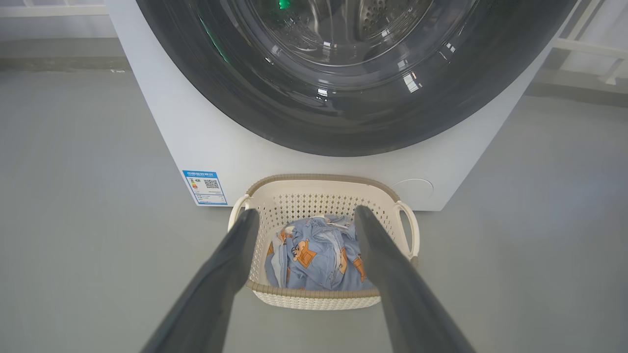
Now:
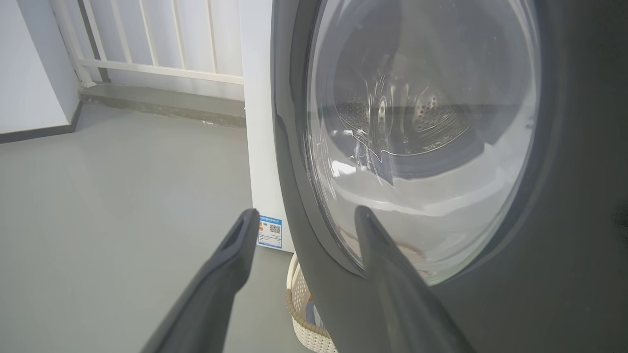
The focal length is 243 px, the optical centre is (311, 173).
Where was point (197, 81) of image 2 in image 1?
[92, 19]
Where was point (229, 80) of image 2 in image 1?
hidden
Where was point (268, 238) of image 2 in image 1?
[207, 195]
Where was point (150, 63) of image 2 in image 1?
[21, 3]
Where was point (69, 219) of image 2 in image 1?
out of view
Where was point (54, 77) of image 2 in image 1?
out of view
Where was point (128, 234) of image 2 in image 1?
[36, 222]
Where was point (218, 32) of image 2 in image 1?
out of view
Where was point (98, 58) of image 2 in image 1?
out of view
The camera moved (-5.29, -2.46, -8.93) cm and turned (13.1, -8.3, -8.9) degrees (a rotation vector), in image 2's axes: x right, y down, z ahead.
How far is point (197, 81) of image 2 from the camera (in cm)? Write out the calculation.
In image 1: (92, 19)
Lens distortion: too large to triangulate
Depth: about 134.7 cm
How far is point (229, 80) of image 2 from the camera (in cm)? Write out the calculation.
In image 1: hidden, so can't triangulate
Depth: about 125.1 cm
